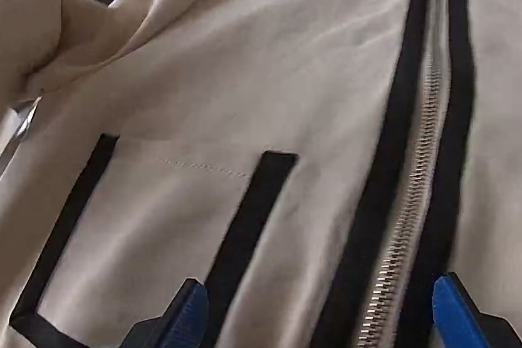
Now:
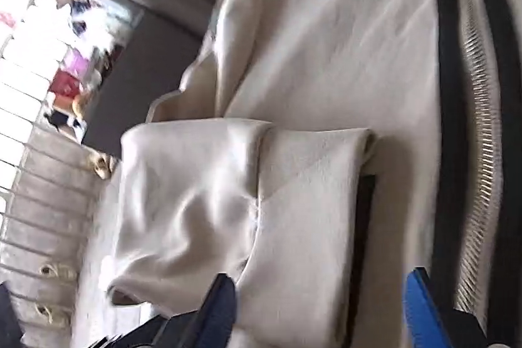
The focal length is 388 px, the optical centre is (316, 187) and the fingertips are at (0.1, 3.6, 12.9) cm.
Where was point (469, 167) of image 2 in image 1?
[400, 176]
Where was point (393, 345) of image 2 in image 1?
[276, 330]
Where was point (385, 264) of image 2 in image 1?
[288, 242]
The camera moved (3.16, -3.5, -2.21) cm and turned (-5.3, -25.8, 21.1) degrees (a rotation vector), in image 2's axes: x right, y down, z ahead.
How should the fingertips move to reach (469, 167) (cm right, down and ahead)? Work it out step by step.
Same point in image 1: (400, 176)
Lens distortion: small
With the camera's turn undone = (400, 176) rotated by (5.3, 25.8, -21.1) degrees = (596, 59)
Disparity in x = 596 − 469 = 127 px
Pixels from centre = 596 − 316 = 280 px
Depth = (focal length × move right − pixels from centre × move ahead) ÷ disparity = (388 × 3.16 − 280 × (-2.21)) ÷ 127 = (1226.08 − (-618.8)) ÷ 127 = 1844.88 ÷ 127 = 14.5 cm
Right of the camera ≈ 6.1 cm
Down from the camera ≈ -0.8 cm
From the fingertips = (right, down, depth) − fingertips = (6.1, -0.8, 14.5) − (0.1, 3.6, 12.9) = (6.0, -4.4, 1.6) cm
Between the fingers? no
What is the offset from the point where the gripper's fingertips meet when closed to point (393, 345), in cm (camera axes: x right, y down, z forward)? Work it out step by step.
Same point in image 1: (276, 330)
Lens distortion: large, but it mostly cancels out here
With the camera's turn undone = (276, 330) rotated by (5.3, 25.8, -21.1) degrees = (504, 273)
Disparity in x = 504 − 393 = 111 px
Pixels from centre = 504 − 316 = 188 px
Depth = (focal length × move right − pixels from centre × move ahead) ÷ disparity = (388 × 3.16 − 188 × (-2.21)) ÷ 111 = (1226.08 − (-415.48)) ÷ 111 = 1641.56 ÷ 111 = 14.8 cm
Right of the camera ≈ 3.2 cm
Down from the camera ≈ 6.5 cm
From the fingertips = (right, down, depth) − fingertips = (3.2, 6.5, 14.8) − (0.1, 3.6, 12.9) = (3.1, 2.9, 1.9) cm
Between the fingers? no
